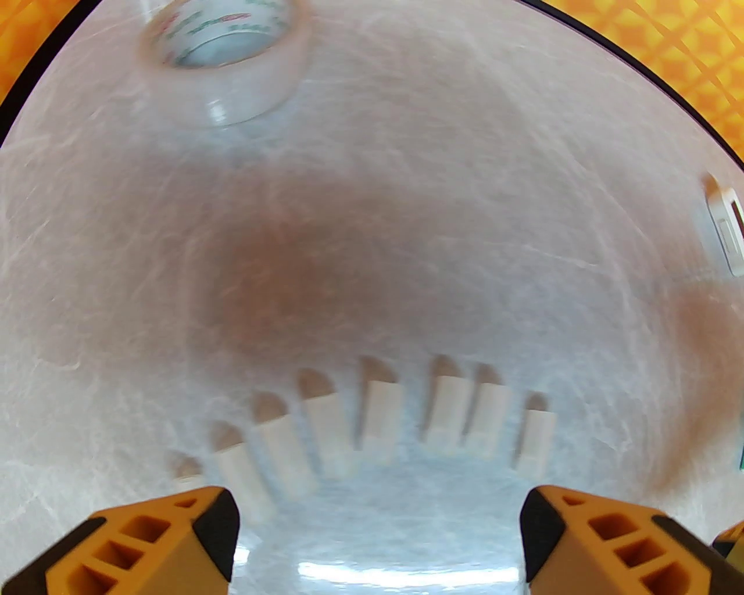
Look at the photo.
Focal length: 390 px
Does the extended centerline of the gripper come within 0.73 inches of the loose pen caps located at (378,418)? No
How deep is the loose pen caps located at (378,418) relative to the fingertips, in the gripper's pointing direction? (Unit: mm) 72
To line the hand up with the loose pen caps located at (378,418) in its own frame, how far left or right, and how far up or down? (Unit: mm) 12 to the right and 40 down
